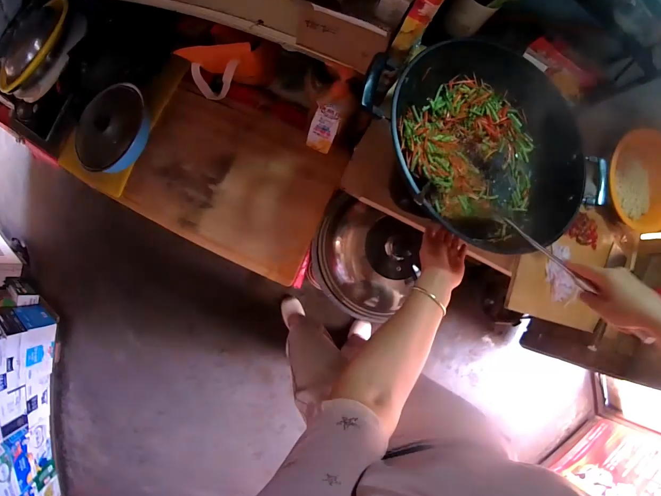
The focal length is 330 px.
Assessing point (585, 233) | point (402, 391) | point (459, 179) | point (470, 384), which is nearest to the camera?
point (402, 391)

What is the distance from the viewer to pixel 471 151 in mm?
557

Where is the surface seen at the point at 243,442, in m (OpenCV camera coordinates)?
(-0.464, 0.875, 1.306)

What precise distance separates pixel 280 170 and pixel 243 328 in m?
0.76

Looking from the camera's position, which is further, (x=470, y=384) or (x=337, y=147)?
(x=470, y=384)

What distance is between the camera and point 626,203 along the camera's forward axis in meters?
0.62

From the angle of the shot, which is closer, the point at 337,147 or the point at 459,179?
the point at 459,179

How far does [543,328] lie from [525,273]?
78.4 cm

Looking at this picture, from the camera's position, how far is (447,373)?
1.38 metres

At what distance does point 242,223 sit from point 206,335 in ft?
2.40

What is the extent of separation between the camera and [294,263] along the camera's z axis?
0.83m

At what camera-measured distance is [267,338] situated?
51.50 inches

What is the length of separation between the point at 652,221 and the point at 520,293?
1.721 ft

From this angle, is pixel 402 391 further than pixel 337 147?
No

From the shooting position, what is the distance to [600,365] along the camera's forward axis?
0.79 m

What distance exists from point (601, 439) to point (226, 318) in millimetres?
2160

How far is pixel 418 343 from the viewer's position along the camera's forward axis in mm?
381

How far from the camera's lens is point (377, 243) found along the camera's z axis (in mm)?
770

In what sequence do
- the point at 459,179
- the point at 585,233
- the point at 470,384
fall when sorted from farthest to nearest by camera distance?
the point at 470,384
the point at 585,233
the point at 459,179

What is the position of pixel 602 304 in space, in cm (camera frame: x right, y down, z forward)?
(30.7, 6.6, 27.8)

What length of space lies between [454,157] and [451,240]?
15.3 centimetres

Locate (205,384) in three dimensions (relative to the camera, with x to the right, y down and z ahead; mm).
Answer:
(-590, 581, 1307)

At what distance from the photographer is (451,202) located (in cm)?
52.6
